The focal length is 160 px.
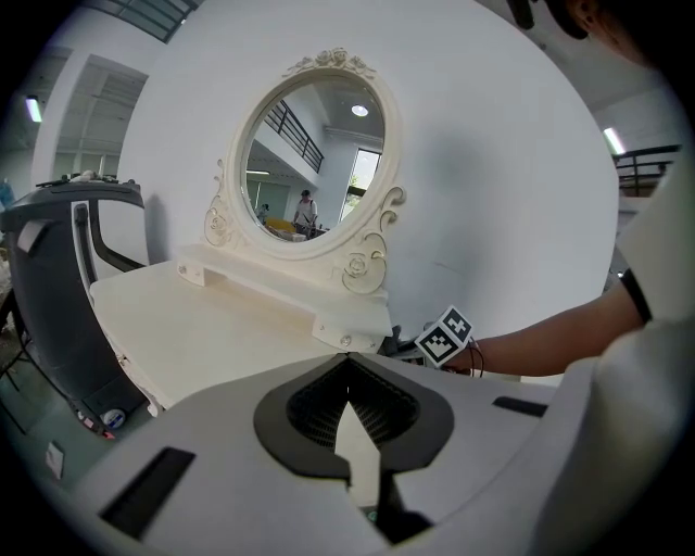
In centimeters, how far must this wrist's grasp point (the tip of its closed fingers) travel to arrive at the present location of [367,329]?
25.2

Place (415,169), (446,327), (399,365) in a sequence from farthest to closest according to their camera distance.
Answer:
1. (415,169)
2. (446,327)
3. (399,365)

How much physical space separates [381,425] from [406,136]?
21.64 inches

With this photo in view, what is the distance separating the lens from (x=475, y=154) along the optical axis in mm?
319

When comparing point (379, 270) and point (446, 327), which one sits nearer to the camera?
point (446, 327)

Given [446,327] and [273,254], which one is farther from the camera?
[273,254]

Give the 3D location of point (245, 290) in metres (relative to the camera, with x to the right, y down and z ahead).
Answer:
(-0.335, 0.047, 0.495)

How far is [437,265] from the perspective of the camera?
42.5 centimetres

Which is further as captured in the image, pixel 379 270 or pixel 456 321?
pixel 379 270

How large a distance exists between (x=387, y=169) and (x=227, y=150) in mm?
527

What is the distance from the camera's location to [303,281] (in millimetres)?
480

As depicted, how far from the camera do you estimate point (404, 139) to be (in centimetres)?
34.7

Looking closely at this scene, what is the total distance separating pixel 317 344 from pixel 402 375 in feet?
1.10

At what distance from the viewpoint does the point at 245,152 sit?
0.43 metres

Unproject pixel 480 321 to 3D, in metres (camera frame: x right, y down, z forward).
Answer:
(0.448, 0.153, 0.448)

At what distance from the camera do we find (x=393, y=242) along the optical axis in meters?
0.42

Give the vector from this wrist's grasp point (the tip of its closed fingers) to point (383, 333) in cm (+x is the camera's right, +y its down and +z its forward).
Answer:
(7.6, 7.7, 24.3)

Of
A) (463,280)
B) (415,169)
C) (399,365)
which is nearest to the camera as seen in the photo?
(399,365)

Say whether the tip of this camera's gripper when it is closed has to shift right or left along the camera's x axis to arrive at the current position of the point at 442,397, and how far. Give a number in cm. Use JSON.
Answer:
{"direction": "right", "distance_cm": 3.2}

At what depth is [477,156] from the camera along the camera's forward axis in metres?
0.32

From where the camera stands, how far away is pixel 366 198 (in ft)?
1.28

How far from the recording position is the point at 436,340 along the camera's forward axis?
0.26m

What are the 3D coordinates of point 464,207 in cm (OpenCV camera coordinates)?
(31.9, -18.7, 37.0)

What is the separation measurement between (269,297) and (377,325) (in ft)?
1.16

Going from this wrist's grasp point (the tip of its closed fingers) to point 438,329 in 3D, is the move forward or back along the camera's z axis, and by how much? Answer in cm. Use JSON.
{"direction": "forward", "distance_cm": 14.5}

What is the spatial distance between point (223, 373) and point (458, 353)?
0.44m

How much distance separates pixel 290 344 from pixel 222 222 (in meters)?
0.47
